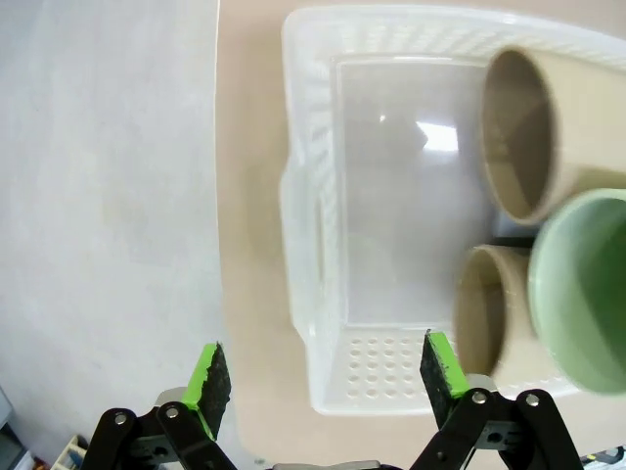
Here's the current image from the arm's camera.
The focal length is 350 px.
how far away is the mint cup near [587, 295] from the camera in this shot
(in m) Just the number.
0.14

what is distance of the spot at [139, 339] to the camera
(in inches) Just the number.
54

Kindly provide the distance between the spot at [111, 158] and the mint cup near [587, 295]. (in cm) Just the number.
127

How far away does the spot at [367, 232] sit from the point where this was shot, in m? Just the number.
0.23

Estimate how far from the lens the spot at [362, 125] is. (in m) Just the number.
0.20

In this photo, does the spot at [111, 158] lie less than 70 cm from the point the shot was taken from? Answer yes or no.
No.

